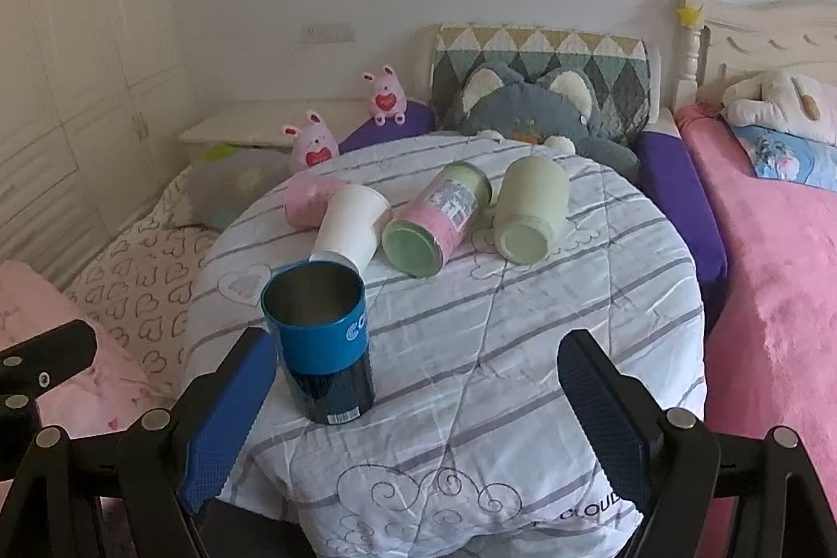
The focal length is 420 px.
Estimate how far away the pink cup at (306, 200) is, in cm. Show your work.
Actual size ≈ 6.8 cm
Edges: (291, 225), (322, 176)
Apparent size = sqrt((322 - 291)^2 + (225 - 176)^2) = 58 px
Distance = focal length * actual size / apparent size = 420 * 6.8 / 58 = 49.2 cm
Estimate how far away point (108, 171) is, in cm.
158.5
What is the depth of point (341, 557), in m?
0.28
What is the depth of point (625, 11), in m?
1.07
